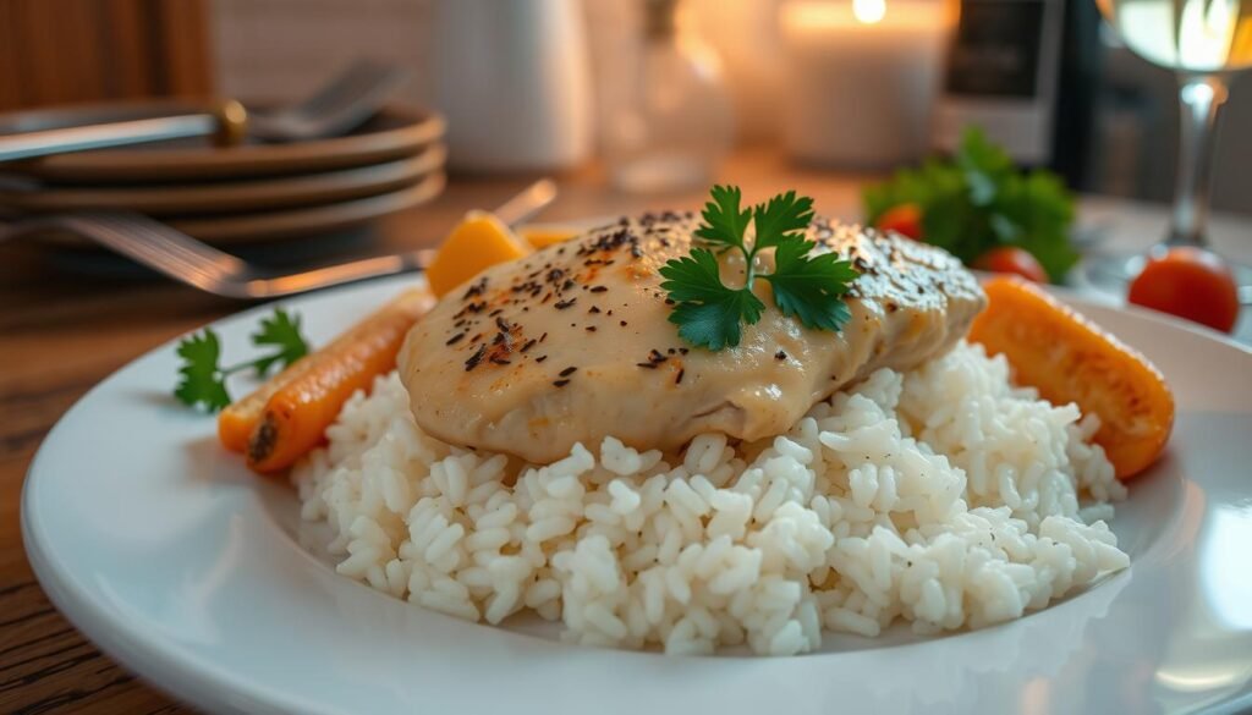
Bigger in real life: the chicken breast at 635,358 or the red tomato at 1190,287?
The chicken breast

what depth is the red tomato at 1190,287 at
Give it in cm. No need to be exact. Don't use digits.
Fifty-six centimetres

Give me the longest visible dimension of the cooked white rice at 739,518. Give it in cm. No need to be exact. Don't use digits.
Seventeen centimetres

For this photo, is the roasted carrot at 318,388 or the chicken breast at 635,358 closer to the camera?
The chicken breast

